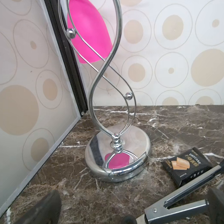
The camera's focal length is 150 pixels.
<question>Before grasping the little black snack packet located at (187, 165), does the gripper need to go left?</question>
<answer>no</answer>
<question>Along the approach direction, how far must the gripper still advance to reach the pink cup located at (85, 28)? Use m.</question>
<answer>0.254 metres</answer>
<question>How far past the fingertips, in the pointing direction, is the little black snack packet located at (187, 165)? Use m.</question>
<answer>0.134 metres</answer>
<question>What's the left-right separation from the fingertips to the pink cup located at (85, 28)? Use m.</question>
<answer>left by 0.092 metres</answer>
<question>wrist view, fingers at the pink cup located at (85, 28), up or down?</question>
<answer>up</answer>
